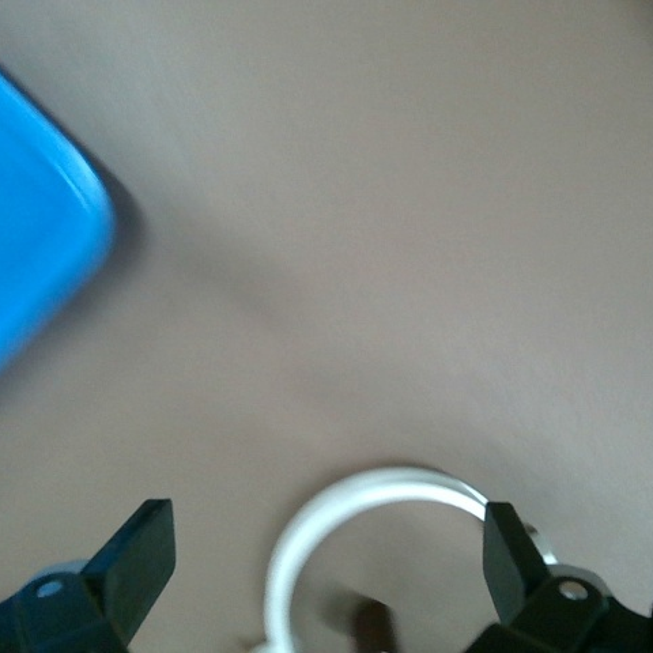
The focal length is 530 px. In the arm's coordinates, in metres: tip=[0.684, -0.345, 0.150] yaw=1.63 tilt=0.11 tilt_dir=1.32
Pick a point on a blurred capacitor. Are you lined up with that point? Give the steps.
Blurred capacitor: pixel (372, 625)
Spot straight below the gripper: (317, 406)
Offset right in the picture ≈ 0.029 m
Offset up in the picture ≈ -0.142 m
Picture right, in the arm's axes = (cos(yaw), sin(yaw)) = (cos(1.63), sin(1.63)) = (-0.059, 0.998)
Picture up, in the arm's axes = (-sin(yaw), cos(yaw)) = (-0.998, -0.059)
Move = offset right · picture right + offset up · picture up = 0.029 · (-0.059, 0.998) + (-0.142) · (-0.998, -0.059) = (0.140, 0.037) m
New position = tip + move = (0.684, -0.345) + (0.140, 0.037) = (0.824, -0.308) m
Distance to move = √(0.140² + 0.037²) = 0.145 m
Lined up (within 0.02 m)? 0.145 ≥ 0.02, so no
